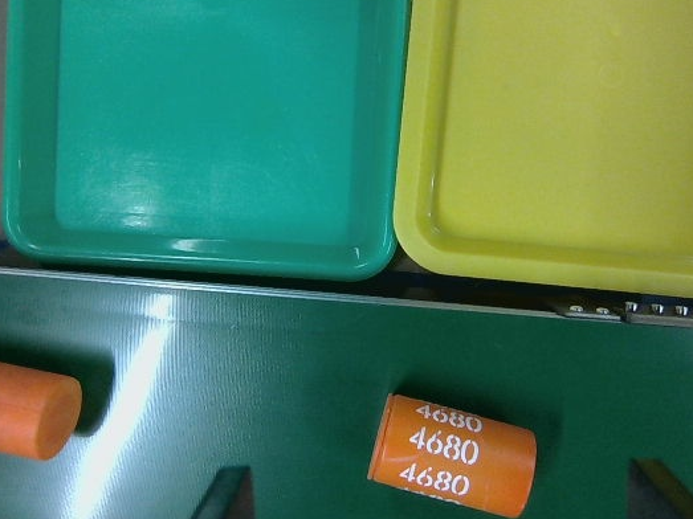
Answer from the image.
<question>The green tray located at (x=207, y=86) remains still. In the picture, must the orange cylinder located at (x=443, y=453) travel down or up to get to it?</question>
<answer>up</answer>
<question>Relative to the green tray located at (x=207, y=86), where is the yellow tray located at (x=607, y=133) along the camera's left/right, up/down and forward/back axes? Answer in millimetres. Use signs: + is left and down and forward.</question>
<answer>-262, +31, -5</answer>
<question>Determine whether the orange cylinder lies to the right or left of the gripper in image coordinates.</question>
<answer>right</answer>
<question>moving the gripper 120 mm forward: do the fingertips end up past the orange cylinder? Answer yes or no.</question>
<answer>No</answer>
